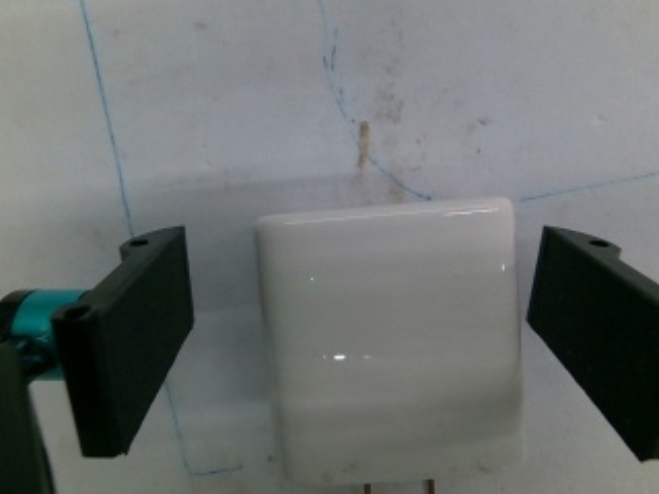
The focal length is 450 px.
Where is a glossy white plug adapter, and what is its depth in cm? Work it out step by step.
Pixel: (390, 276)
Opposite edges: (270, 353), (516, 333)
Size in pixels = √((516 - 270)² + (353 - 333)²) = 247 px
Real size ≈ 4.3 cm
Depth = focal length · real size / size in pixels = 450 · 4.3 / 247 = 7.8 cm
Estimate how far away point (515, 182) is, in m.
0.10
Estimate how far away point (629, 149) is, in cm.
10.1
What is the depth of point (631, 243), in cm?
10.2
